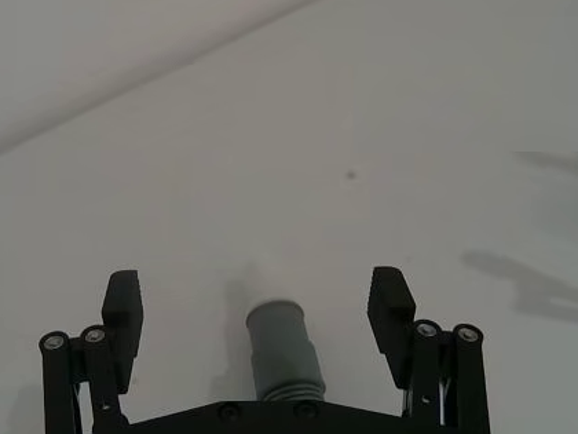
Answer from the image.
Please identify which of the spot at <463, 389> and the spot at <306, 65> is nearest the camera.

The spot at <463, 389>

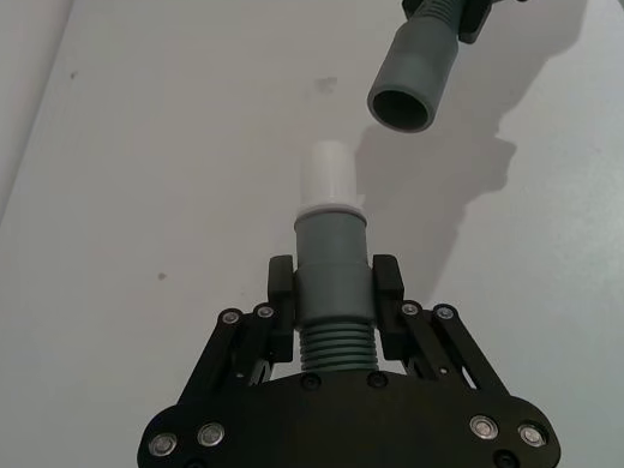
Please identify which of the spot at <130, 22> and the spot at <138, 208> is nearest the camera.

The spot at <138, 208>

